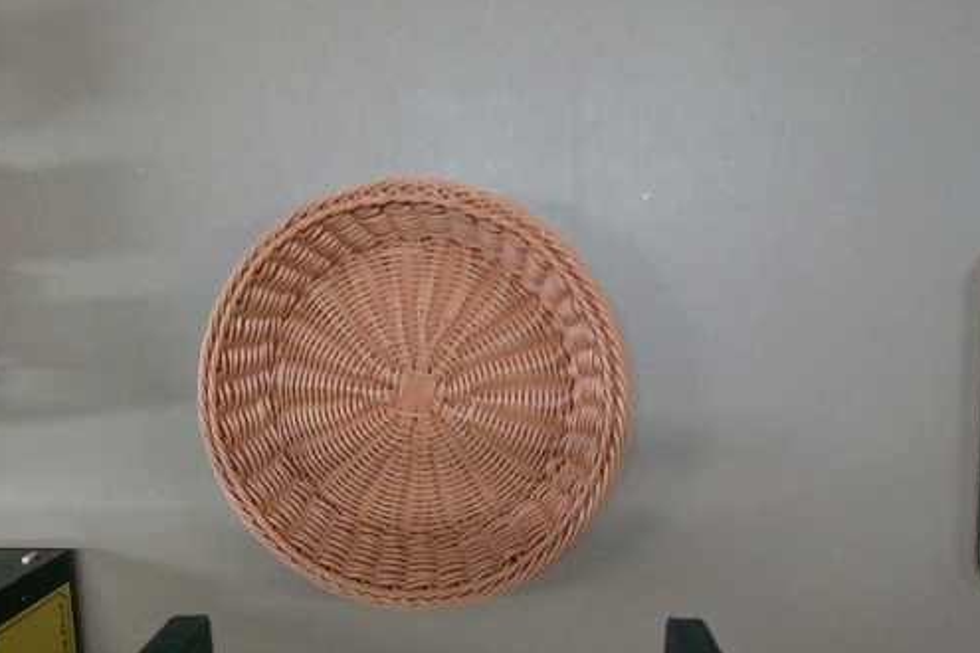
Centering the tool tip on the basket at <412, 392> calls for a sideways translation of 5.1 centimeters to the left.
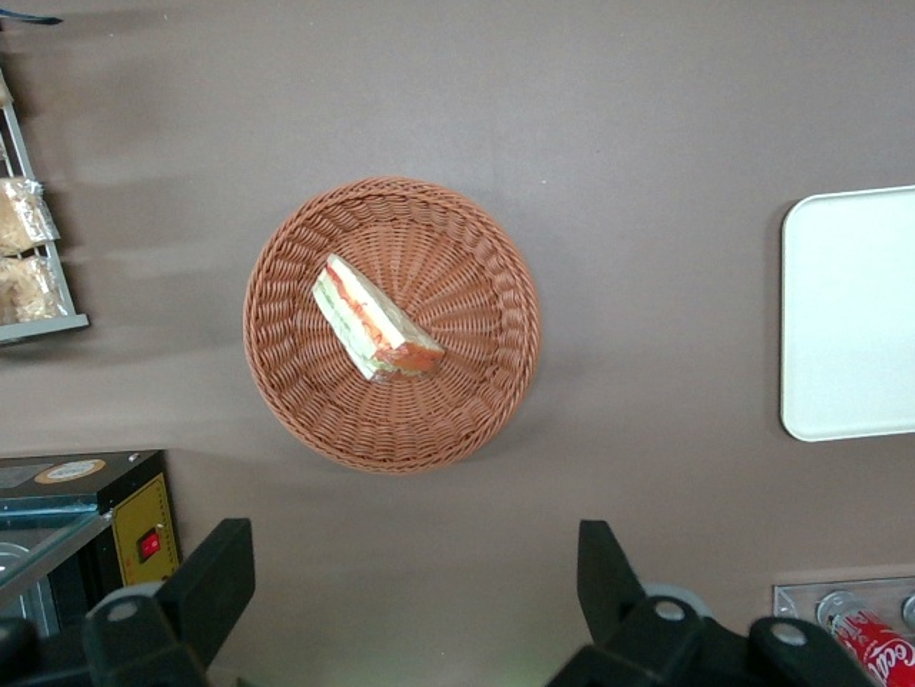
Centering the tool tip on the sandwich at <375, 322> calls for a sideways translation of 6.2 centimeters to the left.
